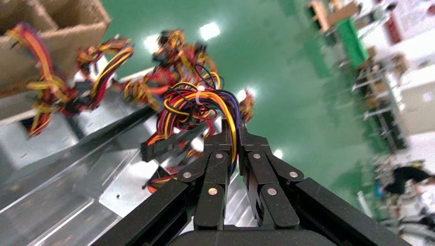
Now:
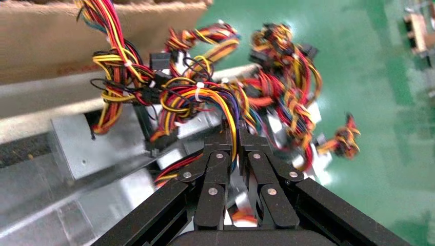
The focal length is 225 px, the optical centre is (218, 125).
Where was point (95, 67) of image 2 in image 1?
[15, 90]
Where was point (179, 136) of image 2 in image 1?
[100, 128]
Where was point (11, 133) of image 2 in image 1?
out of view
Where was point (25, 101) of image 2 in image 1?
out of view
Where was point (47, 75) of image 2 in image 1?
out of view
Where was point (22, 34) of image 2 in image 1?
out of view
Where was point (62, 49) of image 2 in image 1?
out of view
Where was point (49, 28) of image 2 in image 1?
out of view
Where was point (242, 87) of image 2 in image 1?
[142, 83]
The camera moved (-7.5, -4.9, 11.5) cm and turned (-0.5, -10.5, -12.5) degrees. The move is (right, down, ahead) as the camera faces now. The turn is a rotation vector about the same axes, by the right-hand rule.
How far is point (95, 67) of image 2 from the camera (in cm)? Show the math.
Same point in image 1: (15, 90)
Lens distortion: small
Corrected for the turn = (15, 90) rotated by (0.5, 10.5, 12.5) degrees = (90, 59)
Shift in y = 59 - 67 = -8 px, too small to triangulate
Estimated depth ~ 46.1 cm
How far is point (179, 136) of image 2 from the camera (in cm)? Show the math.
Same point in image 1: (100, 128)
Lens distortion: small
Corrected for the turn = (100, 128) rotated by (0.5, 10.5, 12.5) degrees = (150, 106)
Shift in y = 106 - 136 = -30 px
Pixels from centre = 106 - 125 = -19 px
Depth = (focal length * move down - pixels from centre * move ahead) / shift = (225 * (-4.9) - (-19) * 11.5) / (-30) = (-1102.5 - (-218.5)) / (-30) = -884 / (-30) = 29.5 cm
